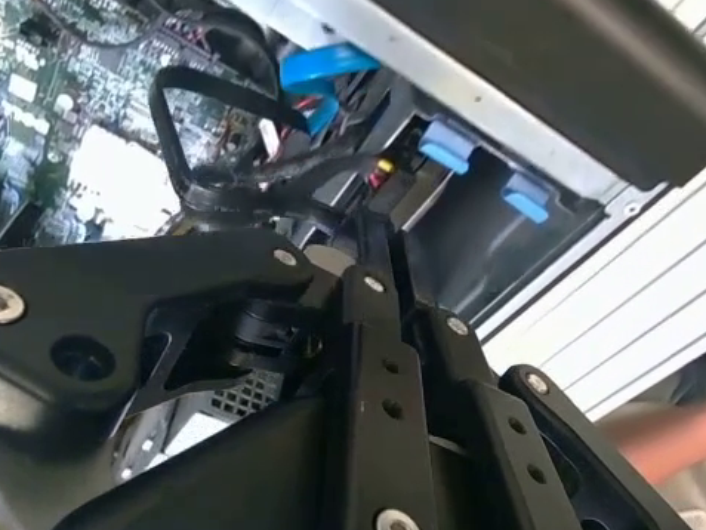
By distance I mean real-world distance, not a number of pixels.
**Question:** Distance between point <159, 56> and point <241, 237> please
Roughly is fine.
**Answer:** 24 centimetres

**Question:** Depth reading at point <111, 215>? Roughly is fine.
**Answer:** 38 centimetres

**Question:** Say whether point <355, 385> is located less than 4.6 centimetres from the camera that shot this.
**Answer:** no

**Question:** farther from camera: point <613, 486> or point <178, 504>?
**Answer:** point <613, 486>

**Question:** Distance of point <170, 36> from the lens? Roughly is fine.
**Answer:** 30 centimetres

